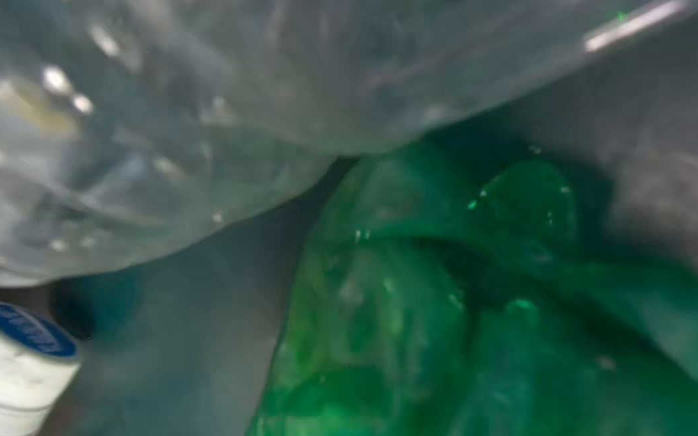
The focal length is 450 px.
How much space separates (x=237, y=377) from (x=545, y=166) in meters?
0.096

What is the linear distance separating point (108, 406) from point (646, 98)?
16.8 cm

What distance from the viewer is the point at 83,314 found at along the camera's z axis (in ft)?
0.462

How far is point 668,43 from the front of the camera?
0.068 m

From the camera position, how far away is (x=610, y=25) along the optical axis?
0.070m

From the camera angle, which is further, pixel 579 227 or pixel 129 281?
pixel 129 281

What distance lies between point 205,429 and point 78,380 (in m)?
0.047

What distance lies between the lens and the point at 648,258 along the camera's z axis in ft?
0.259

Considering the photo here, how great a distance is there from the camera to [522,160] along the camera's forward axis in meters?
0.082

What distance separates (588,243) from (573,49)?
33 mm

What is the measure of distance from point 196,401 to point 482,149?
0.108 metres

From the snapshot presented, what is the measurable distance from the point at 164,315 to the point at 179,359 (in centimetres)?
1.3

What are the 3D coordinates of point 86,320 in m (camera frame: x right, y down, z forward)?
(-0.078, 0.029, 0.141)

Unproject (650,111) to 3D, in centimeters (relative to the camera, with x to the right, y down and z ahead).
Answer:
(5.1, -1.7, 7.2)

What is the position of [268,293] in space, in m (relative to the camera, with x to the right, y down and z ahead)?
(-0.019, 0.017, 0.113)

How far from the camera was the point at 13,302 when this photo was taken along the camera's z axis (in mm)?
149

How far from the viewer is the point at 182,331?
129mm

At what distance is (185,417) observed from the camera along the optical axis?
14.0cm

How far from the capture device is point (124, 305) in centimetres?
13.3

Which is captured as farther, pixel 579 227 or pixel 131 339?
pixel 131 339
